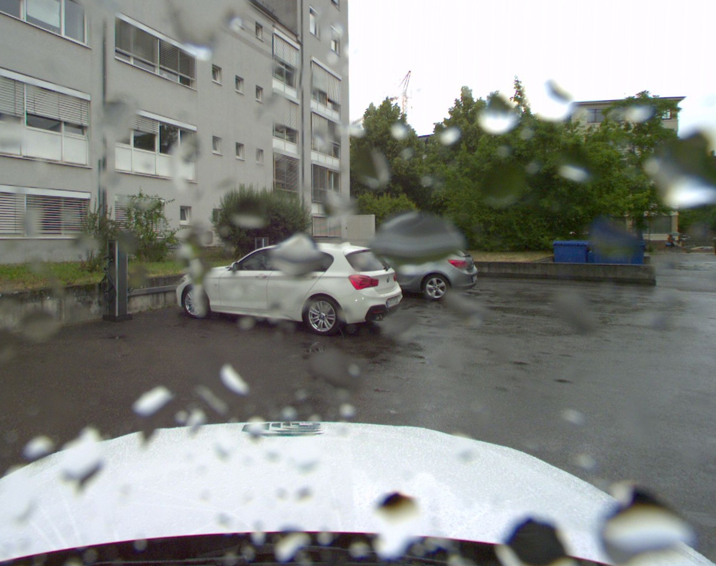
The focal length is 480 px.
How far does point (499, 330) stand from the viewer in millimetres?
8384

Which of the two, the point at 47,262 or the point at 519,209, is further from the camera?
the point at 519,209

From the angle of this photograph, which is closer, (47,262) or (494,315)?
(494,315)

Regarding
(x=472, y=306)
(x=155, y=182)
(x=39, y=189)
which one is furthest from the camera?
(x=155, y=182)

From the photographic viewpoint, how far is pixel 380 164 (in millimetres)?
41337

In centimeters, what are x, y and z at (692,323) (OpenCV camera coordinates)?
(563, 63, 954)

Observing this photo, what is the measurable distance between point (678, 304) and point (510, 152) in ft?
45.6

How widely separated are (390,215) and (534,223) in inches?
306

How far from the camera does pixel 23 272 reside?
9309mm

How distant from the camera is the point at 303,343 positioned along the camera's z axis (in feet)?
25.7

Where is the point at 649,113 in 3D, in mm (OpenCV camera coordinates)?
(25713, -15304, 47396)

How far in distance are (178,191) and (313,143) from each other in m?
14.4

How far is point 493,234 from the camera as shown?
1009 inches

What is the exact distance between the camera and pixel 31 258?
12.0 m

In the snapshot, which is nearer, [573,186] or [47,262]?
[47,262]

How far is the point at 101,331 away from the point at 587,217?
22.8m

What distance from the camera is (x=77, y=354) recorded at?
5.93 metres

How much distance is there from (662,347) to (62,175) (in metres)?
14.4

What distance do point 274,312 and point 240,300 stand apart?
0.73 meters

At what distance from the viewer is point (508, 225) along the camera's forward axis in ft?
82.1

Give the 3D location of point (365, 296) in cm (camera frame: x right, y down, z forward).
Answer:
(6, 18, 749)

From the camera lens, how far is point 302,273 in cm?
778

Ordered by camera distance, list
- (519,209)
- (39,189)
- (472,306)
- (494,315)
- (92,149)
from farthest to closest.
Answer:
(519,209) > (92,149) > (39,189) > (472,306) > (494,315)
